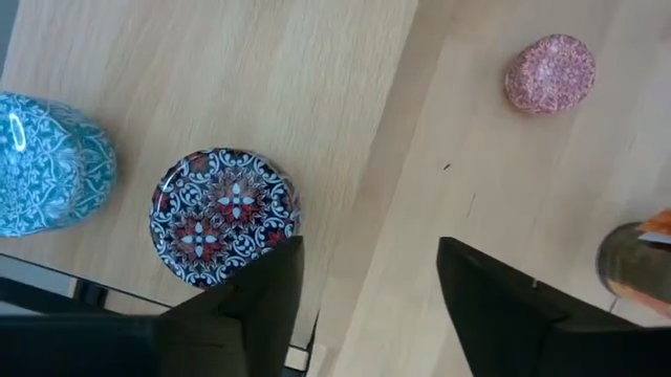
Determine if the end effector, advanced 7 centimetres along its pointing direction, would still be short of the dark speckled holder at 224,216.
Nope.
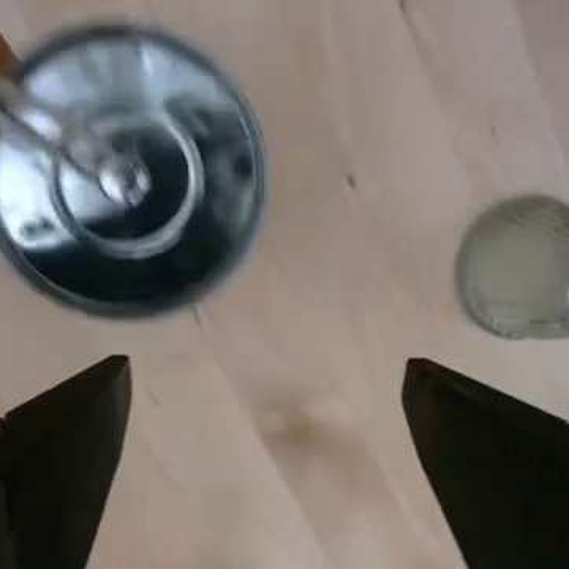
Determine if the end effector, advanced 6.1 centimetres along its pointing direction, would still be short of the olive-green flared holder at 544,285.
Yep.
